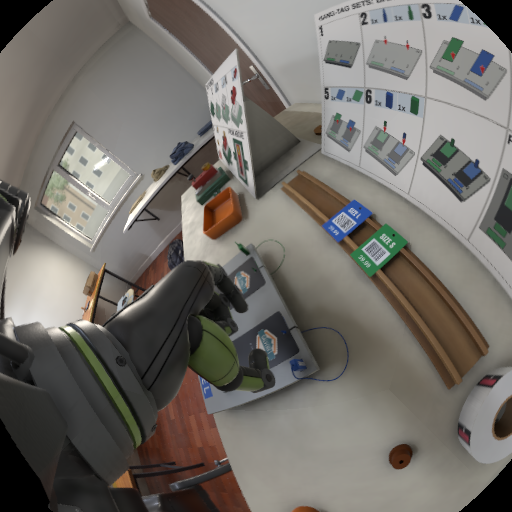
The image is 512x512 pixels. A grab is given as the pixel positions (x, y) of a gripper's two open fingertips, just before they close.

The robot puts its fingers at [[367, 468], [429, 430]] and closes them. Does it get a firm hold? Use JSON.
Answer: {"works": true}

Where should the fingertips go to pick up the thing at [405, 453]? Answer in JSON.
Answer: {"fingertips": [[378, 460], [422, 445]]}

